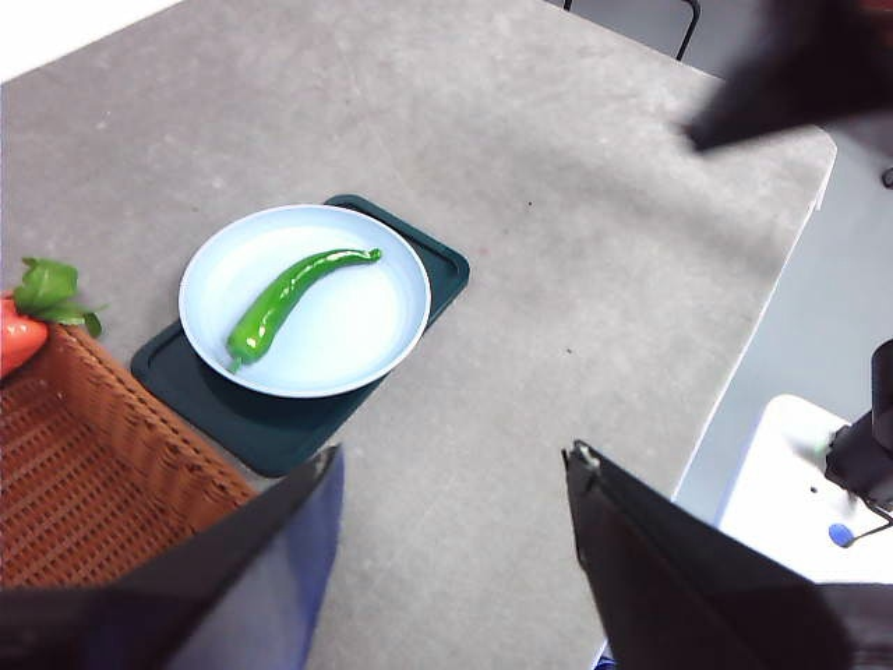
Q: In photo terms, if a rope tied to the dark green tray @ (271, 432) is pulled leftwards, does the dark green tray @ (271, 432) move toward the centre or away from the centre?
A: away from the centre
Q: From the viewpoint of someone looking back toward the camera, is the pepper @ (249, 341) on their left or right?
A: right
